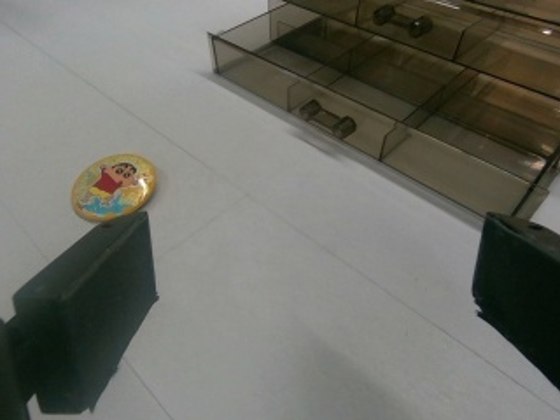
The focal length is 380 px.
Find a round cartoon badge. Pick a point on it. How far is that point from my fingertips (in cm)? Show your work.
Where the fingertips would meet: pixel (309, 231), depth ≈ 11.2 cm
Round cartoon badge: pixel (114, 188), depth ≈ 19.3 cm
Ahead = object depth - fingertip depth = 19.3 - 11.2 = 8.1 cm
Right of the fingertips ≈ -9.3 cm
Down from the fingertips ≈ -1.7 cm
Distance = √(ahead² + right² + down²) = √(8.1² + (-9.3)² + (-1.7)²) = 12.4 cm
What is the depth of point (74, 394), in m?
0.064
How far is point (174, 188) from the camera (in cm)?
20.5
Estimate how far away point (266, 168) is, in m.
0.216
